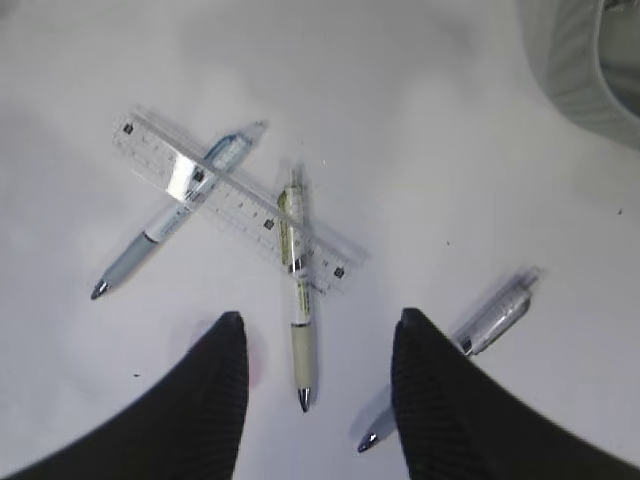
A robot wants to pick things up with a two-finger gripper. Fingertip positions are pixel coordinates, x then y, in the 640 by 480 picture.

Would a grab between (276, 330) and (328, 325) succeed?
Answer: Yes

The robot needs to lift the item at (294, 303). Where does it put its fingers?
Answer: [[259, 305], [343, 305]]

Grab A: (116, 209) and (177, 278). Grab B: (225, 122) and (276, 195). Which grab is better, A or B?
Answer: A

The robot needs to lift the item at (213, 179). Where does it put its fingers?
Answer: [[123, 207], [176, 274]]

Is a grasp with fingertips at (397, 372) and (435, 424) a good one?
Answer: No

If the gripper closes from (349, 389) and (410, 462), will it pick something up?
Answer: Yes

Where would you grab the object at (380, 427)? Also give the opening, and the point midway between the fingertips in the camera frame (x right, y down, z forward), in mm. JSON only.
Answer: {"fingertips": [[357, 412], [397, 449]], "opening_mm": 33, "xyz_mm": [34, 127, 300]}

